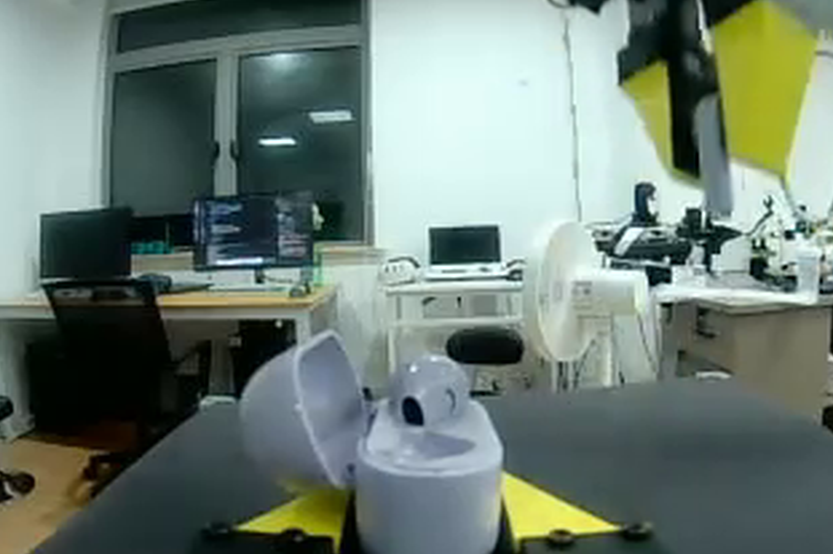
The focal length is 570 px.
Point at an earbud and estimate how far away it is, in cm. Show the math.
Pixel: (432, 386)
Opposite edges: (415, 363), (444, 420)
Span in the image = sqrt((444 - 415)^2 + (420 - 363)^2) = 64 px
Actual span: about 1.2 cm
Distance = focal length * actual span / span in the image = 570 * 1.2 / 64 = 10.7 cm
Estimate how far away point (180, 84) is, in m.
2.951
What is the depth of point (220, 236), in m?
2.473
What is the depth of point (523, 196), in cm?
281.9
